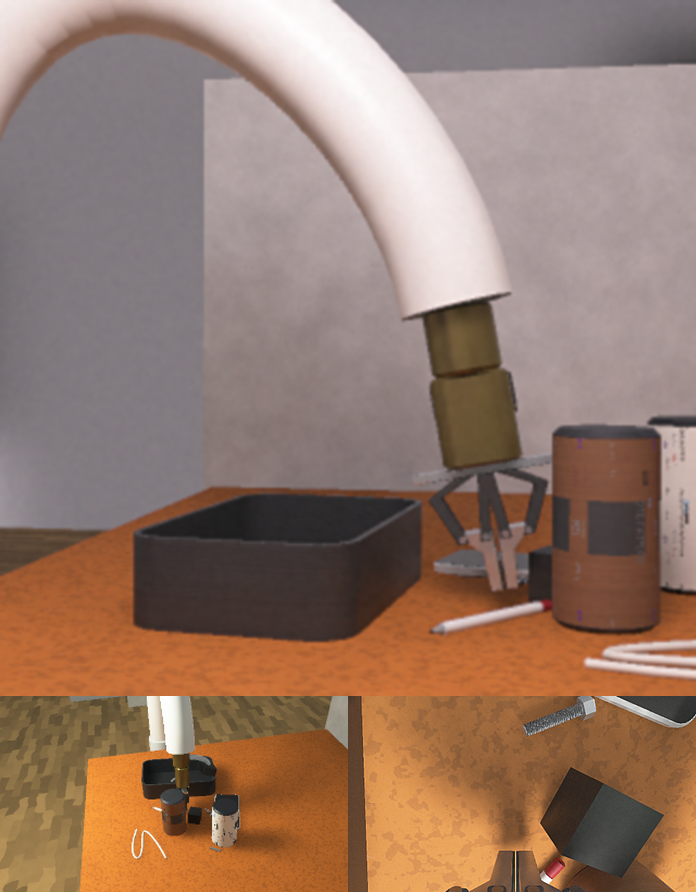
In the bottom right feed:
forward distance from the jaw tips along the approach axis to the bolt located at (x=574, y=711): 9 mm
the bolt located at (x=574, y=711) lateral offset from jaws: Right 27 mm
wrist cam up-down from the tool axis to the bolt located at (x=574, y=711): Up 75 mm
